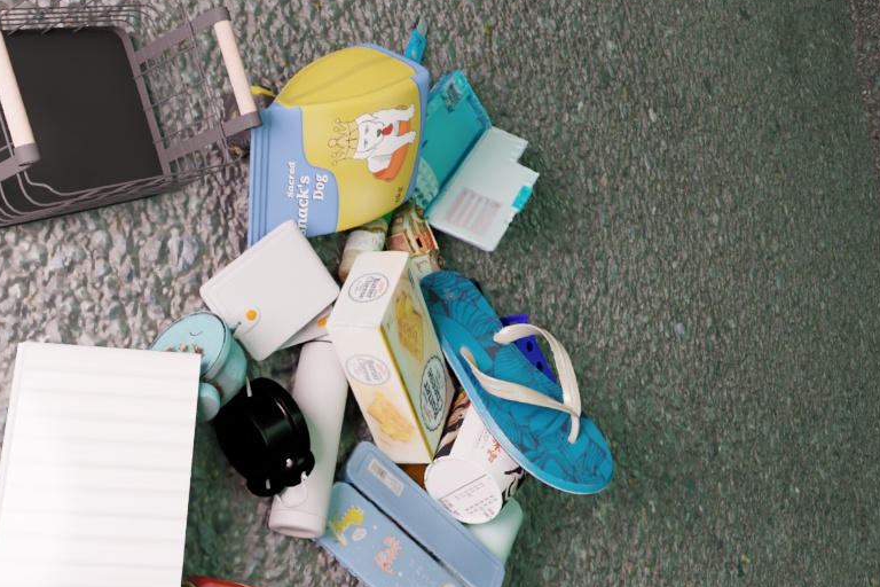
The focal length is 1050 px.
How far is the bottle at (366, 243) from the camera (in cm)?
114.3
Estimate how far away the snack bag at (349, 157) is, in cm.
104.1
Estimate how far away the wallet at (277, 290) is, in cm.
100.0
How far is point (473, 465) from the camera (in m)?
1.073
